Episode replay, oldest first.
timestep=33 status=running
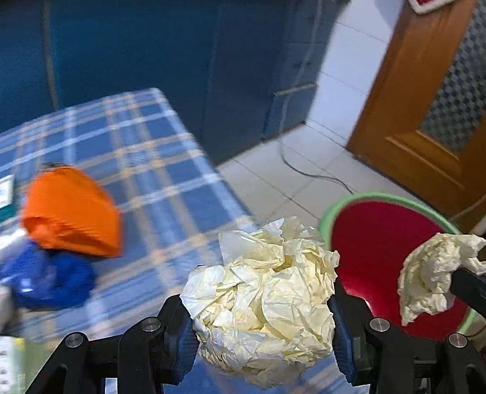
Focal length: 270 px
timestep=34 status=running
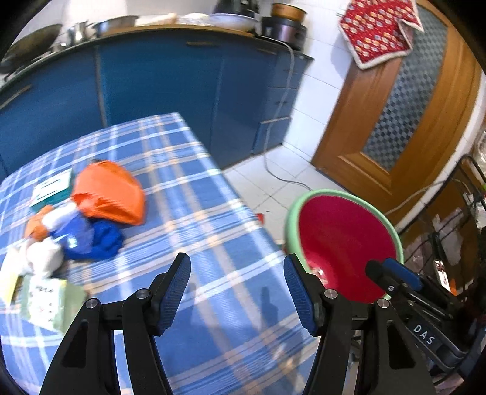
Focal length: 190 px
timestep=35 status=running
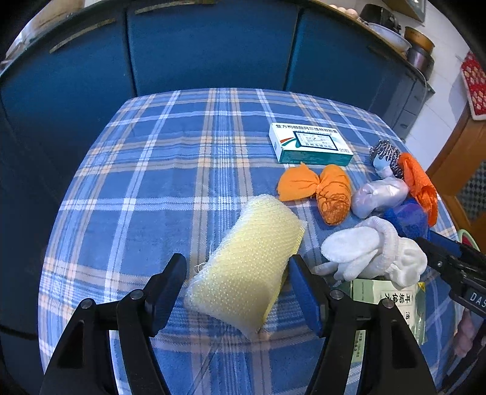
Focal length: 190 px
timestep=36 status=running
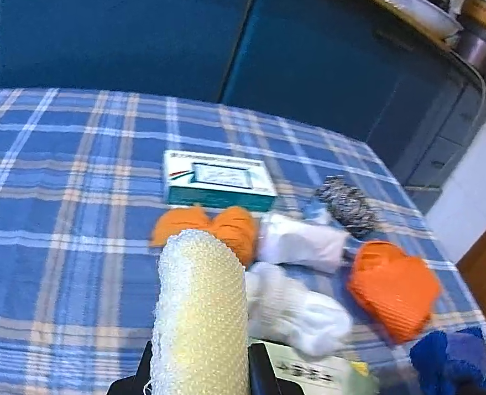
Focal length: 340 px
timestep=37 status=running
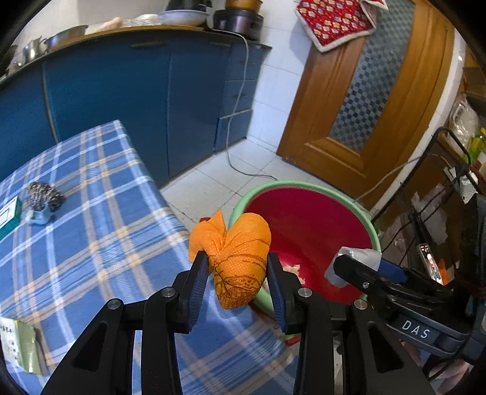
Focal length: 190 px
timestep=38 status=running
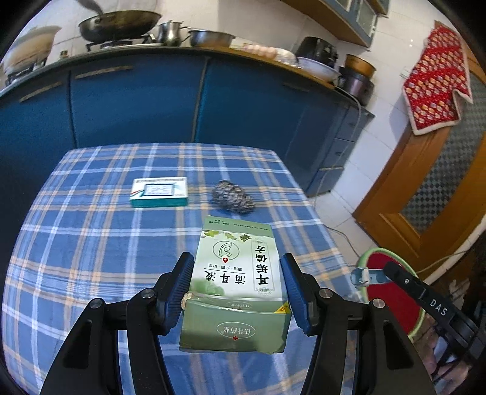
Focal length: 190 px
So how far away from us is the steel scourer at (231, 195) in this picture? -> 27.6 cm.
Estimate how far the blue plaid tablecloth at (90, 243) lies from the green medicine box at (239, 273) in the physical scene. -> 22.5 cm.
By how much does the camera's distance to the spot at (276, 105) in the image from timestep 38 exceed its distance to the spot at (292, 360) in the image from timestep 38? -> 47.7 cm.
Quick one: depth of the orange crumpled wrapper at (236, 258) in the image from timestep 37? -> 10.5 cm.
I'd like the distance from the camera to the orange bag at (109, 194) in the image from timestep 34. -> 16.7 cm.
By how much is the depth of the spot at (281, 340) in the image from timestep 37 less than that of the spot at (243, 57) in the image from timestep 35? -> 19.2 cm.
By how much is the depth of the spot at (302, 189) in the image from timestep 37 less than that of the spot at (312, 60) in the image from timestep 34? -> 59.1 cm.
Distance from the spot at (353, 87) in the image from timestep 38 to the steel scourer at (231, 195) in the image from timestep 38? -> 117.8 cm.
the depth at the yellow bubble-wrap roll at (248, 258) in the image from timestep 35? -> 9.9 cm.
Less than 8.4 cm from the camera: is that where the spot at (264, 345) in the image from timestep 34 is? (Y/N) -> N.
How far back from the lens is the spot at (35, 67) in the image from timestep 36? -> 40.1 cm.
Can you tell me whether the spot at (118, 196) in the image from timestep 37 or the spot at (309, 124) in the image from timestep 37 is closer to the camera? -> The spot at (118, 196) in the image from timestep 37.
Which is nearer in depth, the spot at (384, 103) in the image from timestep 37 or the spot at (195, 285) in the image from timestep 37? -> The spot at (195, 285) in the image from timestep 37.
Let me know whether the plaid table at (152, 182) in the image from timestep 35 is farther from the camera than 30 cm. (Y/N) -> N.
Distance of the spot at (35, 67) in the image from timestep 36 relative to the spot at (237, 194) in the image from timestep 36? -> 36.8 cm.
